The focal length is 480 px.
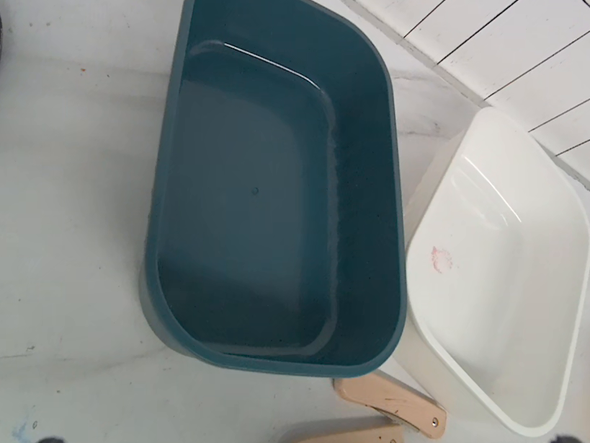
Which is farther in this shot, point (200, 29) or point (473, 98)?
point (473, 98)

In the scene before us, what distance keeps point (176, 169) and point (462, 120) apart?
1.059 feet

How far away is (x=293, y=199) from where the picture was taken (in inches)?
14.39

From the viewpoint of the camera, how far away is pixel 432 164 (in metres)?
0.434

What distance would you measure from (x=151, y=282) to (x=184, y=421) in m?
0.096

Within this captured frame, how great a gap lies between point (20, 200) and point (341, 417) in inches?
9.42

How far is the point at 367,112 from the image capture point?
0.376 m

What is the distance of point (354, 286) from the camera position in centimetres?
34.5

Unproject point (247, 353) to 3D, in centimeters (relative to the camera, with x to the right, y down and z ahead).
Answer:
(-2.9, 7.7, 31.4)

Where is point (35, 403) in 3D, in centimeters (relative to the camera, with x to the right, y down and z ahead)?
(-13.1, 8.5, 25.2)

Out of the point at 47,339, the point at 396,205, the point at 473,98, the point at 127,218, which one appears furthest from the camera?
the point at 473,98

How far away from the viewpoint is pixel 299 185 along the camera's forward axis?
37.3cm

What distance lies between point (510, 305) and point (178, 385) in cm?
31.9

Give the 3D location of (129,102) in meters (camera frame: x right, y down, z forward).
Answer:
(-0.111, -0.076, 0.323)

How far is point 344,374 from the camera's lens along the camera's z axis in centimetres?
27.9

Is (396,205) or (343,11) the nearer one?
(396,205)

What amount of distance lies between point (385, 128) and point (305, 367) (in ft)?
0.569

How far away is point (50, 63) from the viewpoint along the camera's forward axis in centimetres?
30.3

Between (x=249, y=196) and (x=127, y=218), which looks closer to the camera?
(x=127, y=218)

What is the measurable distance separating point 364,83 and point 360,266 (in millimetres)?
135

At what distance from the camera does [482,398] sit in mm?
322

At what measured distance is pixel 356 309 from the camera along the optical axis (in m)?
0.338

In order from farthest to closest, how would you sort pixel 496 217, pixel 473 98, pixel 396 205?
pixel 473 98
pixel 496 217
pixel 396 205
